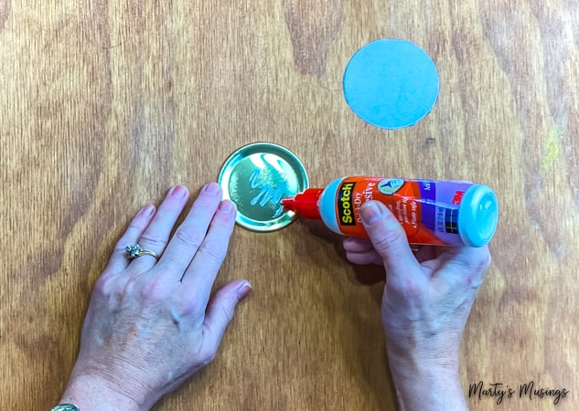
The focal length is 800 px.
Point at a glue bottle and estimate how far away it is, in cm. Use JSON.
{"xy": [408, 205], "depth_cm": 54.1}
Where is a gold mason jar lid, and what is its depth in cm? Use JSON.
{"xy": [262, 184], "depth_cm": 62.1}
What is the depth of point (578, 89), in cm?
64.1
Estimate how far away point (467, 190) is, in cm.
52.1
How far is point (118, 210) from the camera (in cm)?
60.9
